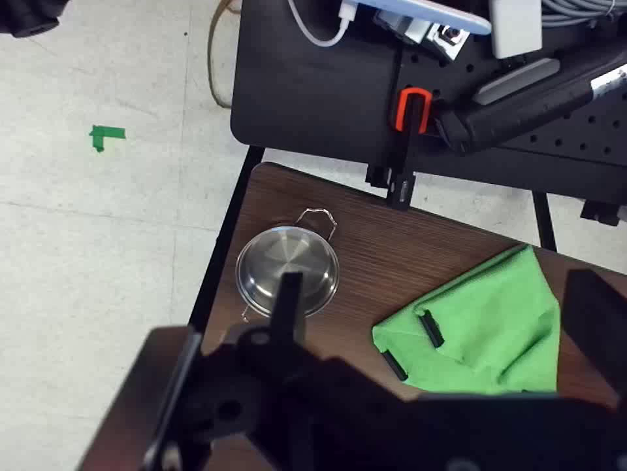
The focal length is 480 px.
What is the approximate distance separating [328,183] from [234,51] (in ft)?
2.35

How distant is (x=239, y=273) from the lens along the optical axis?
47.1 cm

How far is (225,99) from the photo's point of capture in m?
1.10

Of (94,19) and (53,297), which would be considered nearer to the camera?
(94,19)

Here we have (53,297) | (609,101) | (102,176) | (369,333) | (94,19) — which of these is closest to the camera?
(609,101)

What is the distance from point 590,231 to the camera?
117.7 centimetres

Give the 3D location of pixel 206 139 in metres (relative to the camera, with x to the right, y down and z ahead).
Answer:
(-0.245, -0.221, 1.134)

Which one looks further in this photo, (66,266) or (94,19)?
(66,266)

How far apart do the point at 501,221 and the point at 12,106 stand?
1.17 m

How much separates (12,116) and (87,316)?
0.51 metres

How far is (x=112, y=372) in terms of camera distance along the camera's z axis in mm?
1347

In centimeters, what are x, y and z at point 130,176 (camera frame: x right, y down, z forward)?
(-42.3, -13.7, 116.4)

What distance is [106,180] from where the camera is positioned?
1.17m

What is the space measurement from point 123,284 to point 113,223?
0.16 meters

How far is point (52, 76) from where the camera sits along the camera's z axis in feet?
3.57

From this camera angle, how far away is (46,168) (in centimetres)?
115.8

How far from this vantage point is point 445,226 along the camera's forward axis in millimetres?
483

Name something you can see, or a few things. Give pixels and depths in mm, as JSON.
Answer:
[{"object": "green cloth", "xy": [492, 320], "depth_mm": 510}, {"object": "steel pot", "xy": [270, 254], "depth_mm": 479}]
